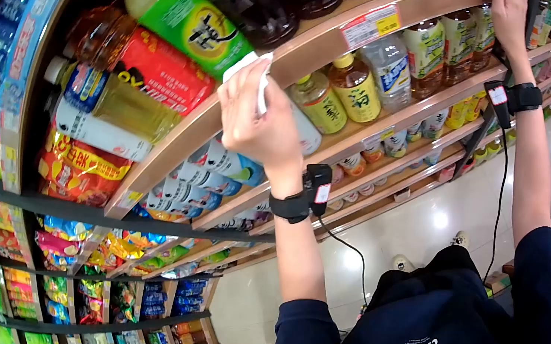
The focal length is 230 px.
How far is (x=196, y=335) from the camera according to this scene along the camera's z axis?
1367 millimetres

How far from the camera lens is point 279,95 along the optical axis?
0.216m

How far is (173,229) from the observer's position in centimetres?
62.6

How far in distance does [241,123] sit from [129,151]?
21.3 cm

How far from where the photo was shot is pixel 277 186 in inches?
10.17

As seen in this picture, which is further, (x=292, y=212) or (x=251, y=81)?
(x=292, y=212)

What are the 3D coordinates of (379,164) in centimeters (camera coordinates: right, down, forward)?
(29.9, -2.6, 61.6)

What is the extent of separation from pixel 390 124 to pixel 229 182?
34.7 cm

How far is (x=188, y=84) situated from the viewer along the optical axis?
0.241 m

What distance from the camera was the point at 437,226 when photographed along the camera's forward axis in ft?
5.504

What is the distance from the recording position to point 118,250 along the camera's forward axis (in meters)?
0.598

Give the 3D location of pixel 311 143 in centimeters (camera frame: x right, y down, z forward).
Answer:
(6.8, -5.4, 42.9)

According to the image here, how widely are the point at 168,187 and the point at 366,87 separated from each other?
1.297ft

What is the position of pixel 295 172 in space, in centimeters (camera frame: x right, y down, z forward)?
(2.2, 0.1, 25.3)

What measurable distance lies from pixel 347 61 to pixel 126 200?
42.1 cm

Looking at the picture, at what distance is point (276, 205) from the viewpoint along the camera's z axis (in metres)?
0.267

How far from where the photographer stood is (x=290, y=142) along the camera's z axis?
236mm

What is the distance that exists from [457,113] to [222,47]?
1.917 ft

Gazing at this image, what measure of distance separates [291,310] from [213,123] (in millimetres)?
263
